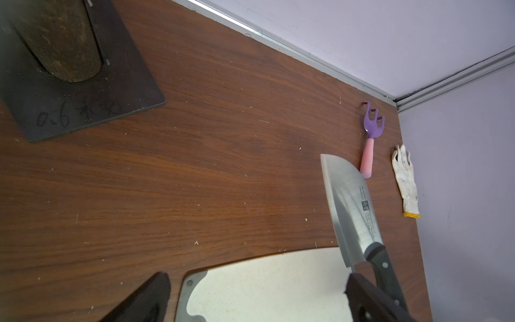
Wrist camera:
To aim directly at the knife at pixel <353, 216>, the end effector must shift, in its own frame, down.
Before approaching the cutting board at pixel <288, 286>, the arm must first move 5.1 centimeters right and 20.4 centimeters down.
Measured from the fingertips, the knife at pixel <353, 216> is 21.5 centimeters away.
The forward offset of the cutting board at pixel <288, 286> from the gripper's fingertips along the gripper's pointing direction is 12.3 centimeters.
